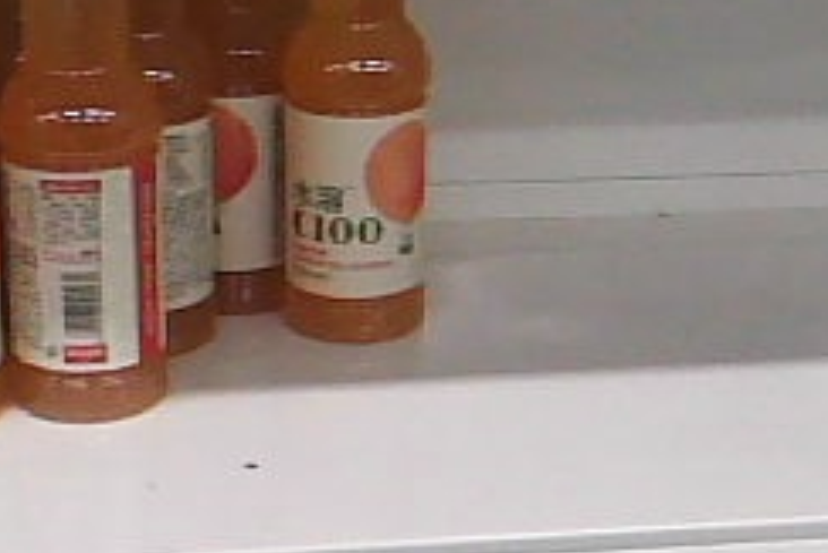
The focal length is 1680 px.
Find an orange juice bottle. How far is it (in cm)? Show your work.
Position in the image: (83, 117)
Edges: (5, 163), (158, 161)
Size in the image = √((158 − 5)² + (163 − 161)²) = 153 px
Real size ≈ 5.7 cm
Depth = focal length × real size / size in the image = 1680 × 5.7 / 153 = 62.6 cm
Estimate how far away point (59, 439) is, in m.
0.659
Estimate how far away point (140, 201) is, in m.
0.646
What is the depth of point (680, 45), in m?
0.891
